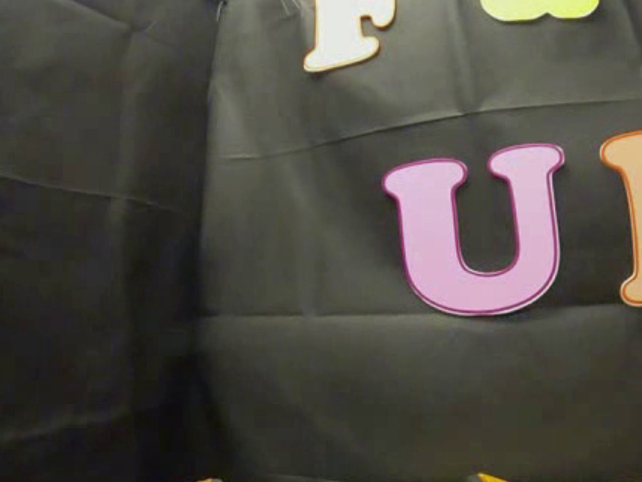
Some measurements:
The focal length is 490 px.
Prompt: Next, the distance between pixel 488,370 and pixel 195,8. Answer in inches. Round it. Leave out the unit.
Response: 45

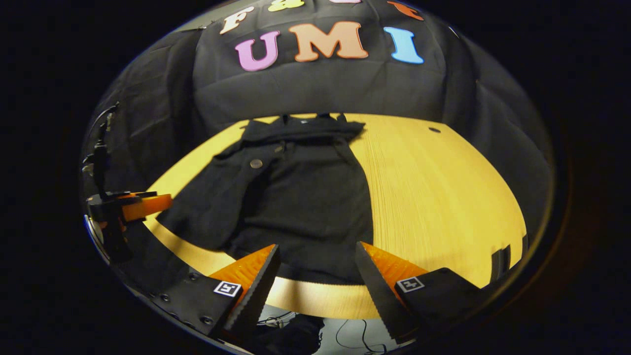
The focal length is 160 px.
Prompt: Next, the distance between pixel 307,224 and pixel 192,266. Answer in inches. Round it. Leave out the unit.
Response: 8

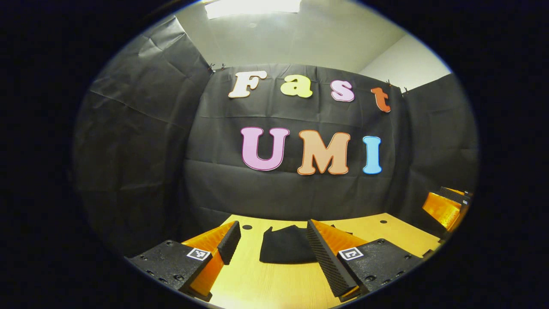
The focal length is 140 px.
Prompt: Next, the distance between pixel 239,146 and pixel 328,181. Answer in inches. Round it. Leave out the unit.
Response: 23

